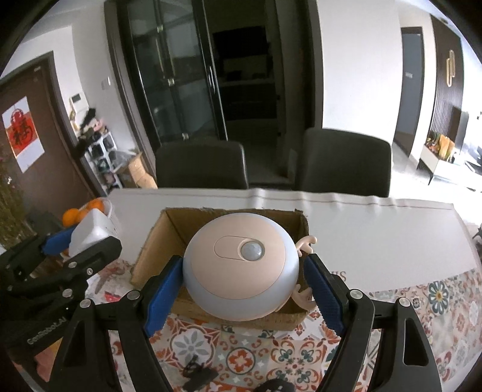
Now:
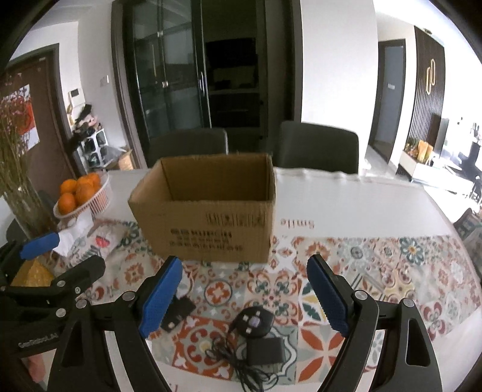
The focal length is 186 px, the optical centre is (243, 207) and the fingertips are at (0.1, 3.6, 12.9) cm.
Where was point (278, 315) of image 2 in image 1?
[300, 382]
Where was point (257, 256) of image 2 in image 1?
[282, 322]
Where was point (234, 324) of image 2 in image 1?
[257, 390]
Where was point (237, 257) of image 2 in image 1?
[261, 323]
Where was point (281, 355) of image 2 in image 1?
out of view
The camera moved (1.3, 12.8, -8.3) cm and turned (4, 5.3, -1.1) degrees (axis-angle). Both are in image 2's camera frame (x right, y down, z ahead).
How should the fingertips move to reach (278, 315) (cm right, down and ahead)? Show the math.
Match in image 1: (300, 382)
Lens distortion: too large to triangulate
Depth by eye ≈ 26.1 cm
Right of the camera ≈ 5.7 cm
Down from the camera ≈ 17.4 cm
Offset = (right, down, depth) − fingertips = (5.7, 17.4, 26.1) − (0.1, 3.6, 12.9) = (5.6, 13.8, 13.2) cm
Would the fingertips close on that exact spot? no
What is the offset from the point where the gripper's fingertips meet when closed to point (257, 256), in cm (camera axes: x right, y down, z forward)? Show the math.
Match in image 1: (282, 322)
Lens distortion: too large to triangulate
Depth by eye ≈ 32.2 cm
Right of the camera = (x − centre x) × depth / focal length = (257 − 243) × 32.2 / 186 = 2.4 cm
Down from the camera = (y − centre y) × depth / focal length = (256 − 207) × 32.2 / 186 = 8.5 cm
Offset = (right, down, depth) − fingertips = (2.4, 8.5, 32.2) − (0.1, 3.6, 12.9) = (2.3, 4.9, 19.3) cm
Would the fingertips close on that exact spot? no
